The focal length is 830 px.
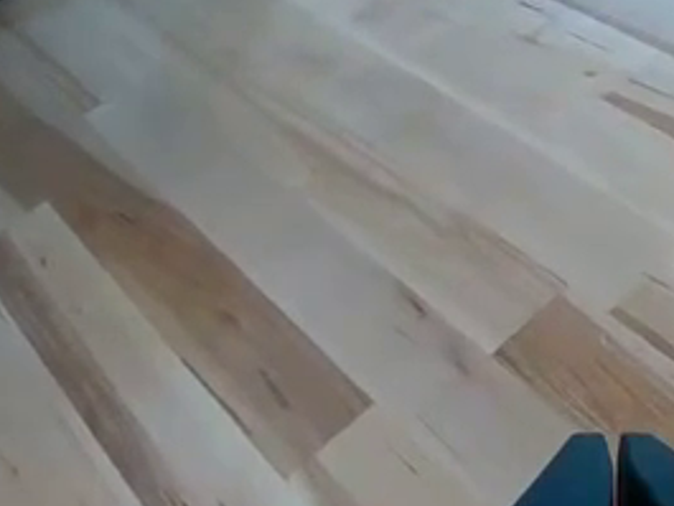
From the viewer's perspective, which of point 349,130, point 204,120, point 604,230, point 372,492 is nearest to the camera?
point 372,492

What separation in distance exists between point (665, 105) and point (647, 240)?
0.084 m

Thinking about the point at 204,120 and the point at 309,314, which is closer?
the point at 309,314

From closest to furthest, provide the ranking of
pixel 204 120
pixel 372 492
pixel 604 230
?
pixel 372 492 → pixel 604 230 → pixel 204 120

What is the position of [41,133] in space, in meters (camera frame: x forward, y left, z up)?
(0.517, 0.157, 0.064)

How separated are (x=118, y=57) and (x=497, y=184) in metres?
0.274

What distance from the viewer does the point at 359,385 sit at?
1.082 feet

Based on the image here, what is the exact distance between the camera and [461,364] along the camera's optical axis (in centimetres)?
31.9

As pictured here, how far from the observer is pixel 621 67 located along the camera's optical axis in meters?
0.400

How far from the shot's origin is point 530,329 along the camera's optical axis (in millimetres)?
318

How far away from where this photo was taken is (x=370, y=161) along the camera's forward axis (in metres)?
0.414

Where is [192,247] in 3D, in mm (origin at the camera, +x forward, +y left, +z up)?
(415, 64, 1)

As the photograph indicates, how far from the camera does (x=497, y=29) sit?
17.75 inches

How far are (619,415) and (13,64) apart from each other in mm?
449

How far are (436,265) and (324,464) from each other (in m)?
0.098

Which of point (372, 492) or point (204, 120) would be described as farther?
point (204, 120)

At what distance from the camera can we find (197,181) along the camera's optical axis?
44.5 centimetres

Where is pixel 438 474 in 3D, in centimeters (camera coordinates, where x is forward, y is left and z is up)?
(29.2, -3.6, -7.9)

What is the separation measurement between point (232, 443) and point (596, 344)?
145 mm

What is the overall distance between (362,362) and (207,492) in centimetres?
7.5

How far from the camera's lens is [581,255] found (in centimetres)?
33.3

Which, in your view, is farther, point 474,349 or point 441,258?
point 441,258

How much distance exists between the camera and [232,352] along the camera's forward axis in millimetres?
363
